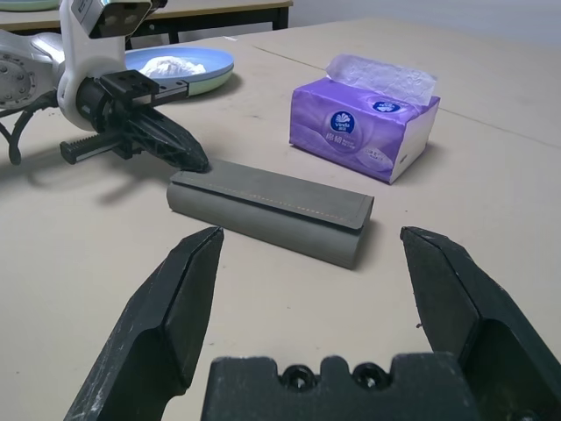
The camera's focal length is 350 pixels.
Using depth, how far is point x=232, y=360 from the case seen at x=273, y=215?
around 19.0 centimeters
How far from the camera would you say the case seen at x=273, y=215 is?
around 25.2 centimeters
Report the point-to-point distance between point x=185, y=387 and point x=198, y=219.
around 19.8 centimeters
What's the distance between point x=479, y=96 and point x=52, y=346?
around 66.0 centimeters
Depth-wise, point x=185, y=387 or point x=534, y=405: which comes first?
point x=534, y=405
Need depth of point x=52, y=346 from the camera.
around 18.7 centimeters
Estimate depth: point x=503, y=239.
around 28.0 centimeters
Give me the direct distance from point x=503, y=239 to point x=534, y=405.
around 25.6 centimeters
